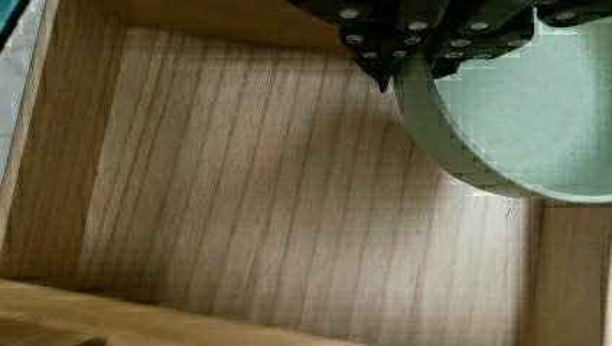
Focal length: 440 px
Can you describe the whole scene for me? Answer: The view looks down into a shallow, light brown wooden container with raised edges. At the upper right, black gripper fingers are at the rim of a pale green, round dish. The picture is somewhat blurry, and the wooden floor of the container looks otherwise empty.
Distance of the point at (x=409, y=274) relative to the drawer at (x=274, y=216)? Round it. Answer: Approx. 11cm.
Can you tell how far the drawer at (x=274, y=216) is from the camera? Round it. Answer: Approx. 33cm.
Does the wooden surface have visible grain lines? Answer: Yes, dark grain lines run along it.
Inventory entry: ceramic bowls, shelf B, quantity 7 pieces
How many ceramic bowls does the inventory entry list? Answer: The entry lists 7 pieces.
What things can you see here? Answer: I can see a wooden tray or drawer, a pale green bowl and part of a black gripper.
